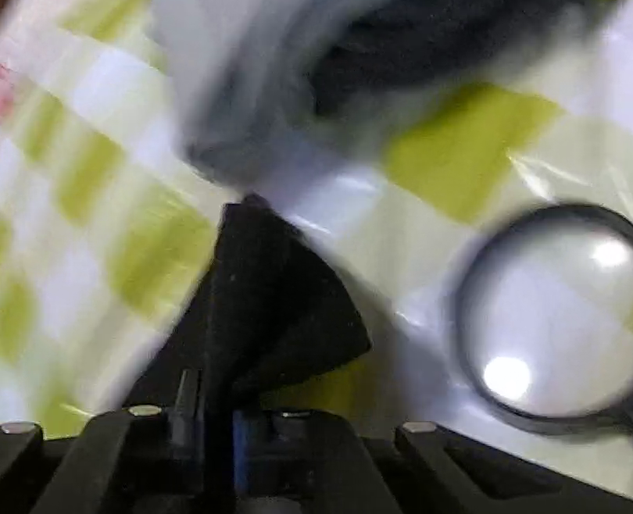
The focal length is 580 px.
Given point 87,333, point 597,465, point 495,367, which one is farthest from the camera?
point 87,333

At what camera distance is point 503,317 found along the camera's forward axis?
15.5cm

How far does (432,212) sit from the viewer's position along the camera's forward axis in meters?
0.192

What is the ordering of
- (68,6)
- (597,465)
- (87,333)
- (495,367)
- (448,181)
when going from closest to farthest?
1. (597,465)
2. (495,367)
3. (448,181)
4. (87,333)
5. (68,6)

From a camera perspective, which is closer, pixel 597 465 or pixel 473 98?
pixel 597 465

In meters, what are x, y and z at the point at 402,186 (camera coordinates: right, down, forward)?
(0.031, -0.025, 0.206)

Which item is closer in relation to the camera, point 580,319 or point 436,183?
point 580,319

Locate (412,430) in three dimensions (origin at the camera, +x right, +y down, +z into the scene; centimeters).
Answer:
(1.6, 2.8, 9.2)

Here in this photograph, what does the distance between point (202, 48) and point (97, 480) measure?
20.0 cm

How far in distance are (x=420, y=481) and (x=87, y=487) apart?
4.7 centimetres

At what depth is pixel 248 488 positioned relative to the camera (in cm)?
9.1

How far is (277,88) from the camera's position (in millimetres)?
210

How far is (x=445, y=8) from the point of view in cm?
19.3

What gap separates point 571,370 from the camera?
0.138m

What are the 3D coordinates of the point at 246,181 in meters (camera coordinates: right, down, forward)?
(-0.031, -0.034, 0.257)

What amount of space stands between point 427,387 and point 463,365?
0.019 meters

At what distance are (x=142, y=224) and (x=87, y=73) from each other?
0.605 feet

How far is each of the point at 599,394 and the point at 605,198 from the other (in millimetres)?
56

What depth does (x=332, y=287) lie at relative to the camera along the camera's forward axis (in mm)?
149

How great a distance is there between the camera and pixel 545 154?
0.565ft

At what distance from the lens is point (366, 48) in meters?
0.201

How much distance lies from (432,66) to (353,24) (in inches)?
1.39
